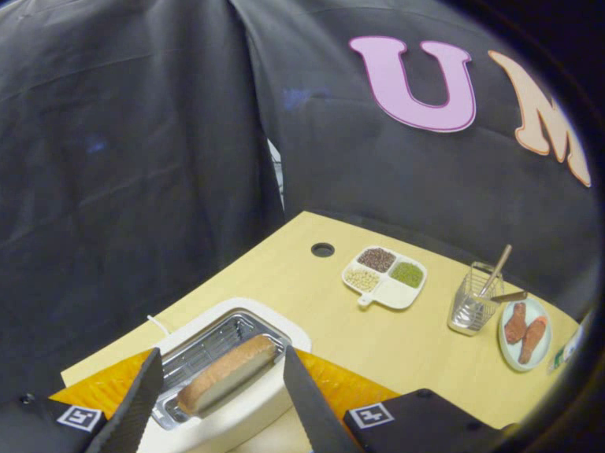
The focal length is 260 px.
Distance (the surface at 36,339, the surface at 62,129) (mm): 699
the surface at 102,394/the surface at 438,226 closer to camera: surface at 102,394
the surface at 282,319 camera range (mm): 236
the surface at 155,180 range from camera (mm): 599
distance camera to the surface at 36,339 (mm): 367
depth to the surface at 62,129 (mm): 371
